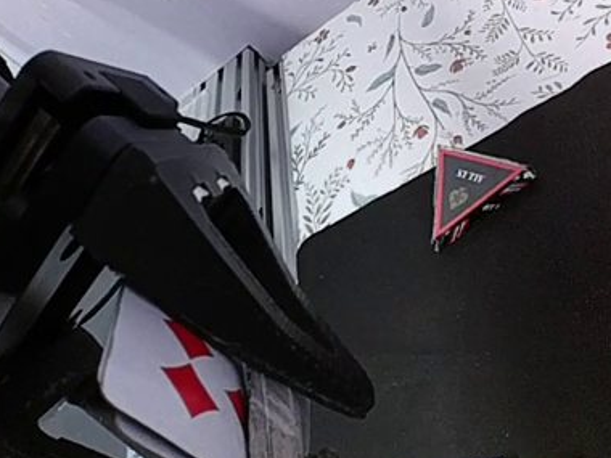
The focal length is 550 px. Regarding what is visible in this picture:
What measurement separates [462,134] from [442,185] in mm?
45

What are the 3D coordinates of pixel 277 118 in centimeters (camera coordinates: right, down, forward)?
(-2.5, -9.8, 48.0)

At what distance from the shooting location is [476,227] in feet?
0.944

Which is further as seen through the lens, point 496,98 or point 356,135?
point 356,135

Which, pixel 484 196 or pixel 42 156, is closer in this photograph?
pixel 42 156

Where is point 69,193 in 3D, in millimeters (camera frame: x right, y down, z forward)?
(-43, -6, 94)

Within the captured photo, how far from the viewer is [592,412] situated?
201 mm

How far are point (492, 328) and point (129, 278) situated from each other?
0.202 m

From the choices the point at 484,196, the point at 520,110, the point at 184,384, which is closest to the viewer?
the point at 184,384

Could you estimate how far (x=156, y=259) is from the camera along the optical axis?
9.8 cm

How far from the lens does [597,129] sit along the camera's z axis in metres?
0.262

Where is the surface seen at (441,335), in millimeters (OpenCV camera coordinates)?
(69, 54, 270)

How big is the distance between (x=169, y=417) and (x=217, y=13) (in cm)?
55.5

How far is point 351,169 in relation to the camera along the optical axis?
37.9 cm

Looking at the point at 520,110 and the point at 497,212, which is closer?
the point at 497,212

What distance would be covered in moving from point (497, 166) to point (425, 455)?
15.4cm

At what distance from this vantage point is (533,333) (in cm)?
23.7

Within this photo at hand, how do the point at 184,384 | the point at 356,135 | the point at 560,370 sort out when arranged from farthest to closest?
the point at 356,135 > the point at 560,370 > the point at 184,384

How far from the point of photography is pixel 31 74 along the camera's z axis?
9.1cm

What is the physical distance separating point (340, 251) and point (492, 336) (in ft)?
0.409

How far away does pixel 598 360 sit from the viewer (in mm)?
209

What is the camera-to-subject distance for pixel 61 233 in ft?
0.310

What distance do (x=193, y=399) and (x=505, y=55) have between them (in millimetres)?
318
